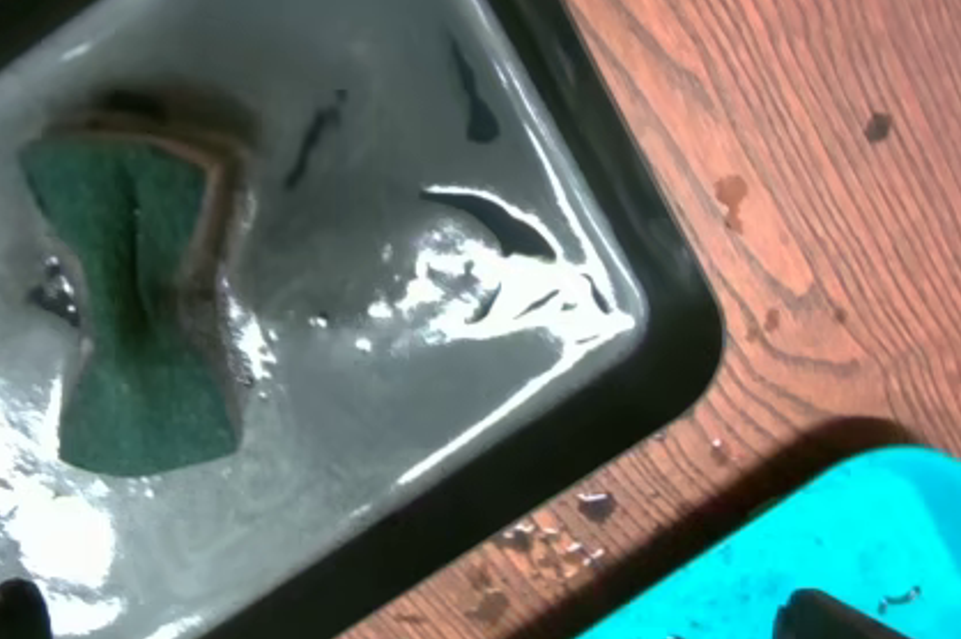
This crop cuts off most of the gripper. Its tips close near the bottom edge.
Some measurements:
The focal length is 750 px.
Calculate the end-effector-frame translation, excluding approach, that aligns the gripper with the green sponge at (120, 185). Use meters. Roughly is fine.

Approximately 0.07 meters left and 0.03 meters up.

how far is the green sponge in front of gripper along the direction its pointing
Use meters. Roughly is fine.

The green sponge is 0.11 meters ahead.

